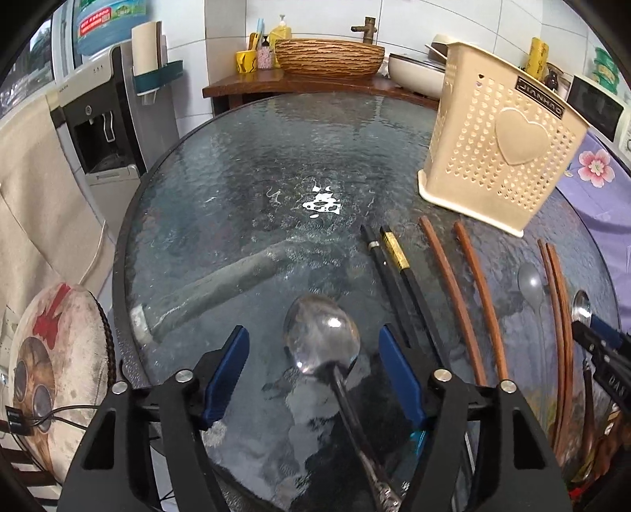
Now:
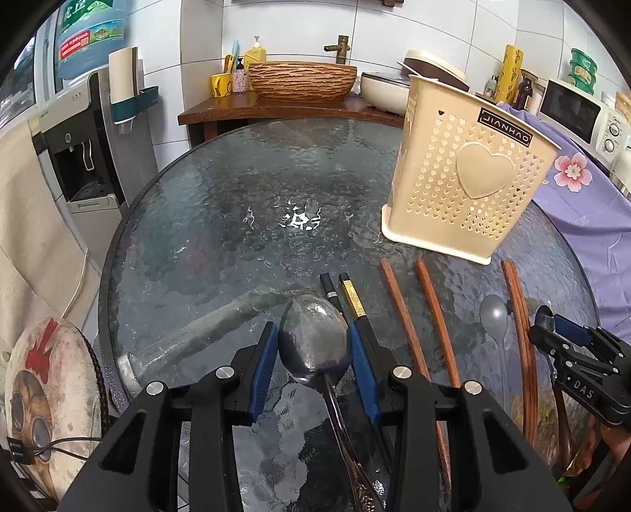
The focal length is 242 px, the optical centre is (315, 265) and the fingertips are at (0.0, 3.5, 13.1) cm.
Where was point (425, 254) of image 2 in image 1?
[461, 219]
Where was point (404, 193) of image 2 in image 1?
[444, 154]
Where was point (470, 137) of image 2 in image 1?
[508, 103]
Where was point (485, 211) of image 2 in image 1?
[521, 180]
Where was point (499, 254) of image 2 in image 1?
[530, 231]
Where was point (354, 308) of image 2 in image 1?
[397, 259]
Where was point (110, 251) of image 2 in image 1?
[127, 214]
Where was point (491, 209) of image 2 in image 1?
[527, 178]
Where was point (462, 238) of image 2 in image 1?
[498, 206]
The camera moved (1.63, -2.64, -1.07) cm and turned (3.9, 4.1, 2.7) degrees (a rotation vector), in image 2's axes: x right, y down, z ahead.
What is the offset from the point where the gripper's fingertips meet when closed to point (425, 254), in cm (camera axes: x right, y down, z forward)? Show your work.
In image 1: (461, 219)
Lens distortion: too large to triangulate
Depth ≈ 22.5 cm
Right of the camera ≈ 11.1 cm
Down from the camera ≈ -1.1 cm
From the fingertips = (right, down, depth) − fingertips = (11.1, -1.1, 22.5) − (0.0, 3.5, 13.1) = (11.1, -4.6, 9.4) cm
Would closing now pinch that exact spot? no
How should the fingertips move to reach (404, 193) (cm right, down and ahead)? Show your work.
In image 1: (444, 154)
Lens distortion: too large to triangulate
Depth ≈ 19.5 cm
Right of the camera ≈ 7.8 cm
Down from the camera ≈ -6.3 cm
From the fingertips = (right, down, depth) − fingertips = (7.8, -6.3, 19.5) − (0.0, 3.5, 13.1) = (7.8, -9.8, 6.4) cm
Would closing now pinch that exact spot? no
